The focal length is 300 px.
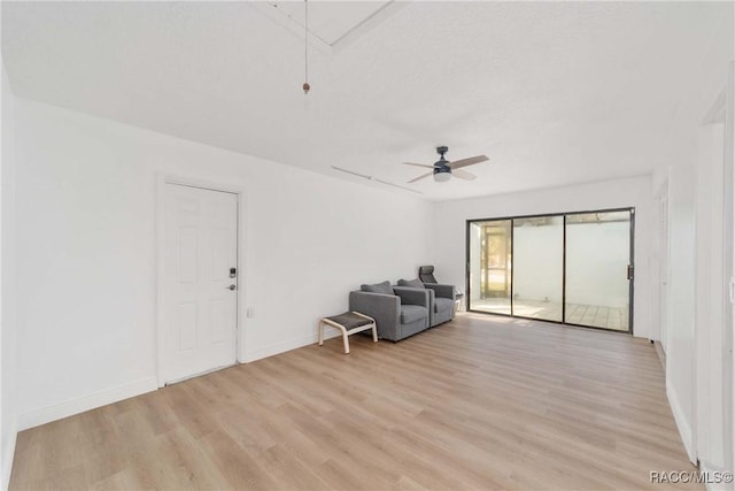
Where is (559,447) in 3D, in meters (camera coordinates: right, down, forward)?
(1.29, 1.36, 2.04)

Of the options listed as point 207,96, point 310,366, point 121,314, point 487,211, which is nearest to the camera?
point 207,96

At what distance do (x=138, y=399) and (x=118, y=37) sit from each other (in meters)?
2.81

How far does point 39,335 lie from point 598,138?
5320 millimetres

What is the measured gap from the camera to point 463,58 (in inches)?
72.7

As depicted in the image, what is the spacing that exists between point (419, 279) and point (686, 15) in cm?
512

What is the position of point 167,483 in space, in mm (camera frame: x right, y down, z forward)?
(-1153, 1368, 1749)

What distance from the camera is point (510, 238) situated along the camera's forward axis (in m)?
6.14

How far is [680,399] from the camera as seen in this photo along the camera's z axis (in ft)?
7.54

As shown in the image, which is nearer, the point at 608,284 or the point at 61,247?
the point at 61,247

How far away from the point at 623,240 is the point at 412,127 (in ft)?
14.6

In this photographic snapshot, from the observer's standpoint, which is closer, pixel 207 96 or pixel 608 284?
pixel 207 96

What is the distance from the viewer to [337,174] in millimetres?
4535

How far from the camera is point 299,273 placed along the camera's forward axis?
4.22m

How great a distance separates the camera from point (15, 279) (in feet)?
7.28

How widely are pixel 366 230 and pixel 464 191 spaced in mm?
2084

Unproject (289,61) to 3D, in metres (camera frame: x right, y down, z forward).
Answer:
(-0.48, -1.15, 1.89)

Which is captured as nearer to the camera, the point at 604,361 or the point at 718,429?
the point at 718,429

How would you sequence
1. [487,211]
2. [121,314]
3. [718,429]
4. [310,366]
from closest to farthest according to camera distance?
1. [718,429]
2. [121,314]
3. [310,366]
4. [487,211]

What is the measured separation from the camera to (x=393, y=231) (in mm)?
5969

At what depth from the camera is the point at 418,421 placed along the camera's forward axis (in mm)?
2363

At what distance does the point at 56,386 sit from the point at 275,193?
2.68 metres

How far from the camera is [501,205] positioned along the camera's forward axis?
6133mm
